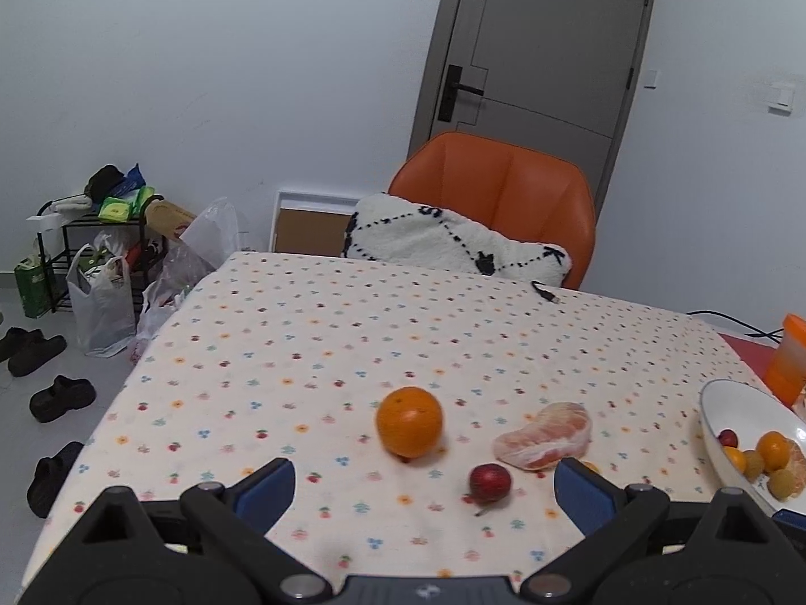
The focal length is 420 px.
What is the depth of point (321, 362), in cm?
31.2
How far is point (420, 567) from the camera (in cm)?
19.0
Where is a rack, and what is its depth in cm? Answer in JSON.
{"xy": [142, 237], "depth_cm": 129.4}
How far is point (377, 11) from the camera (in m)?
1.141
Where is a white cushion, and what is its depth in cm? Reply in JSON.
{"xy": [454, 239], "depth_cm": 82.4}
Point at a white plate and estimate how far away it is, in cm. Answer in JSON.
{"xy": [731, 407], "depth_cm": 33.7}
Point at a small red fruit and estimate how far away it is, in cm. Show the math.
Pixel: (489, 481)
Endpoints: (468, 484), (511, 484)
Size in the image = 511 - 468 = 43 px
Actual size: about 2.4 cm
Distance from the camera = focal length * actual size / size in the image = 420 * 2.4 / 43 = 23.4 cm
